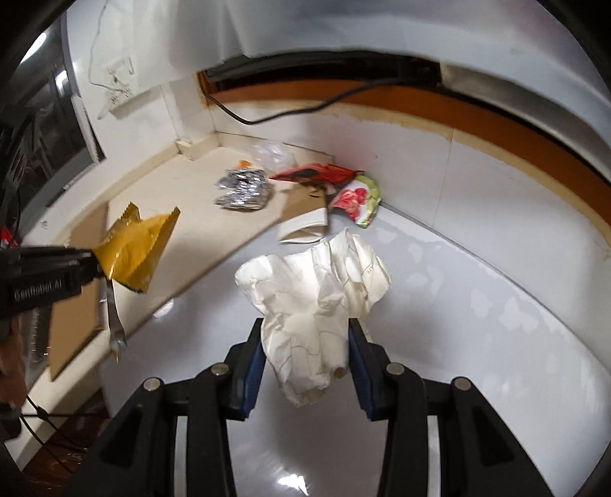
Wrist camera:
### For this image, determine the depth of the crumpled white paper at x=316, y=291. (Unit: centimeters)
10.5 centimeters

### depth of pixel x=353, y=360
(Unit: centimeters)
8.9 centimeters

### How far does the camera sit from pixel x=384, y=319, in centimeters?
17.7 centimeters

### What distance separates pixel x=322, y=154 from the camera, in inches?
11.5 inches

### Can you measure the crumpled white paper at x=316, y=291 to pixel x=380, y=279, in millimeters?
35 millimeters

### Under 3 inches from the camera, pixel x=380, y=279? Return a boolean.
false

